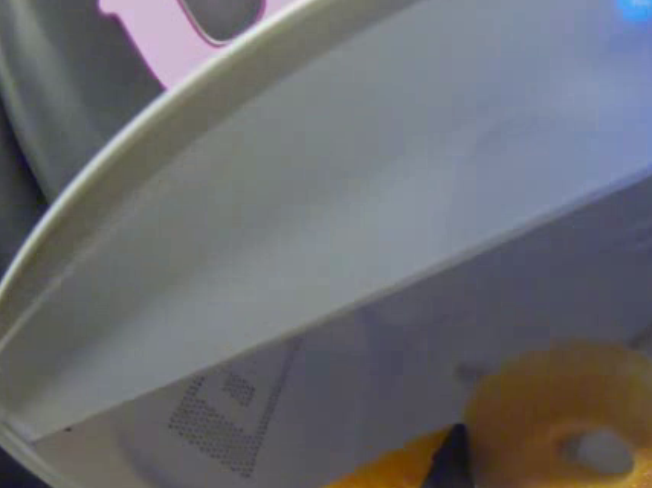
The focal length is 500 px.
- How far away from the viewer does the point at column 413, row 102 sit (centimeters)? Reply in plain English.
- Around 5 cm.
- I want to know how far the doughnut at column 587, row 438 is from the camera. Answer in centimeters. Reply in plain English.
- Somewhere near 10 cm.
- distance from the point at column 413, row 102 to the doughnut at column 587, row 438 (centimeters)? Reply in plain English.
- My estimate is 11 cm.
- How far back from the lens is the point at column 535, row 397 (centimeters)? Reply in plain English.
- Depth: 12 cm.
